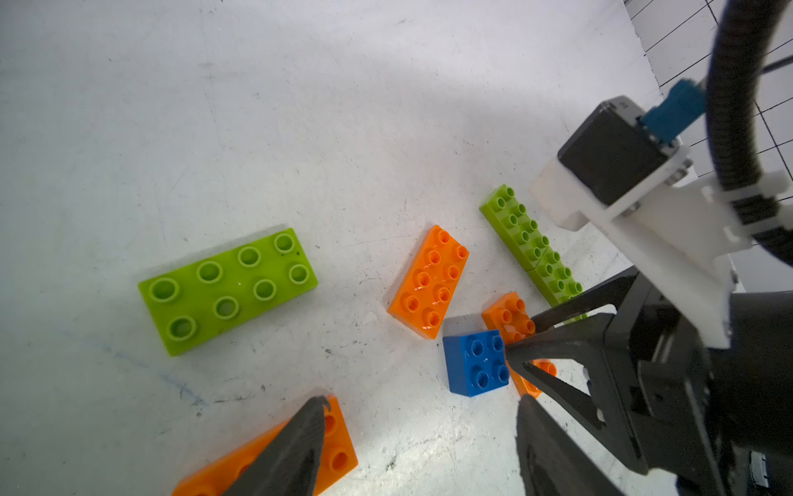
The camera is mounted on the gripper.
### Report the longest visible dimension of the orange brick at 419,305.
That's around 0.064 m.

